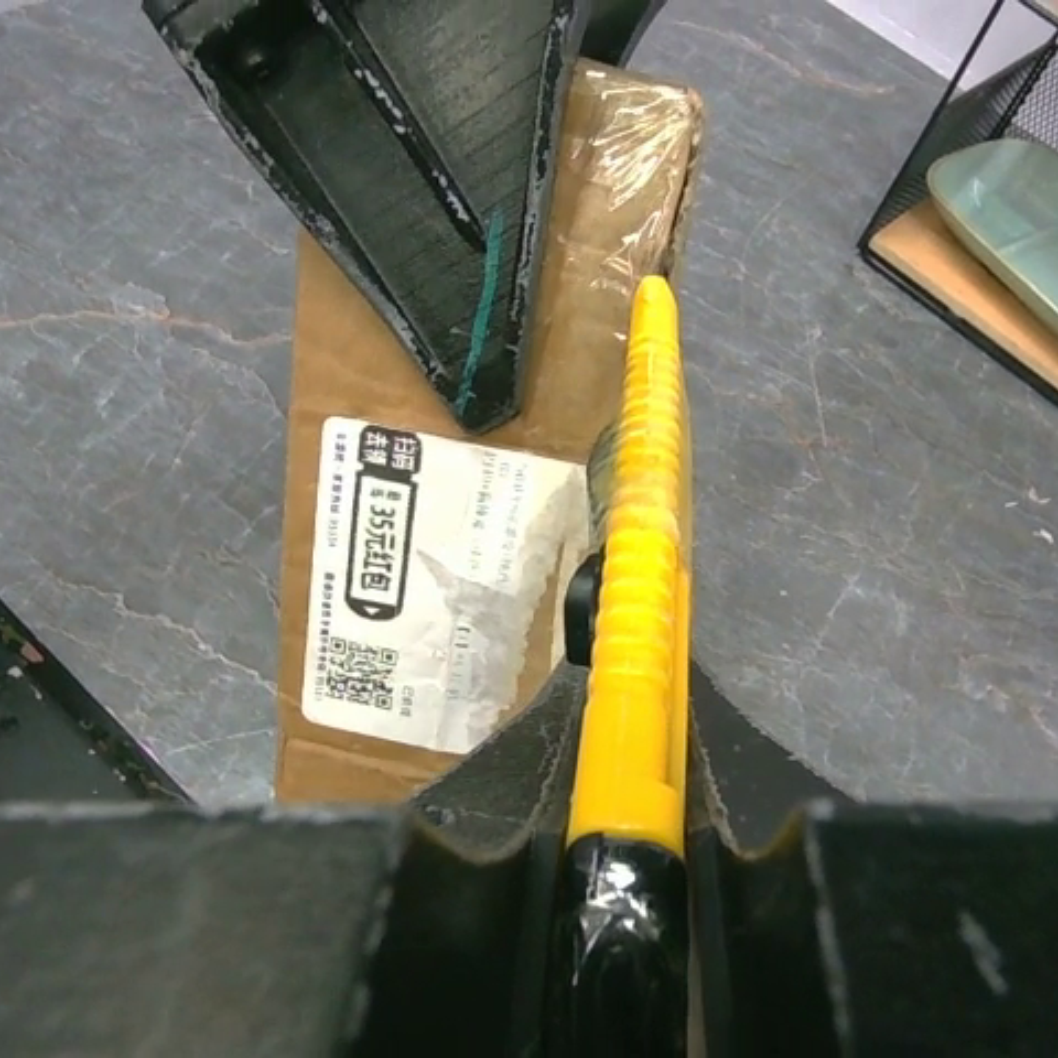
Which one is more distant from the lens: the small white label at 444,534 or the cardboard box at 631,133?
The small white label, it's more distant.

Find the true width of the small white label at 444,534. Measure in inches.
Probably around 1.9 in.

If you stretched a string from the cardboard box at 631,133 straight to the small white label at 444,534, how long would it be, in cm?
Around 8.8 cm, point to point.

